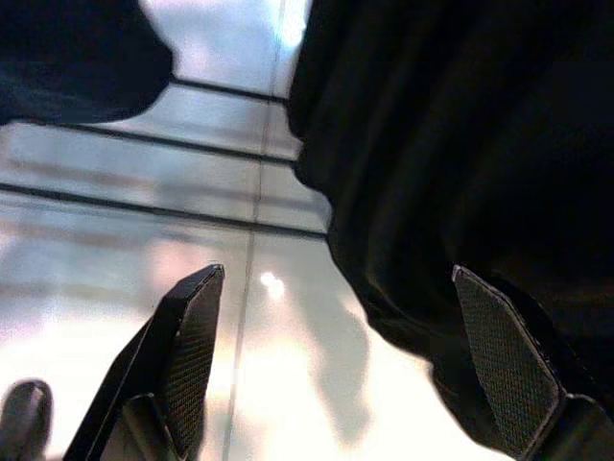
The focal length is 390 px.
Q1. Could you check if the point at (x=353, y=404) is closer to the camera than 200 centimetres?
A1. yes

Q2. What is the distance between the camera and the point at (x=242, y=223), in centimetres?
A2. Looks like 68.4 centimetres.

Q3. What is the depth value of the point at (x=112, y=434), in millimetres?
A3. It's roughly 61 millimetres from the lens.

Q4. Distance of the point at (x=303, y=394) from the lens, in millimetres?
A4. I'd say 626 millimetres.

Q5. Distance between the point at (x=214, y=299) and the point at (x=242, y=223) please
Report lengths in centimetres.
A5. That's roughly 59.2 centimetres.

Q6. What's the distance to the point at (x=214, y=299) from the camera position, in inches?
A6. It's roughly 3.9 inches from the lens.

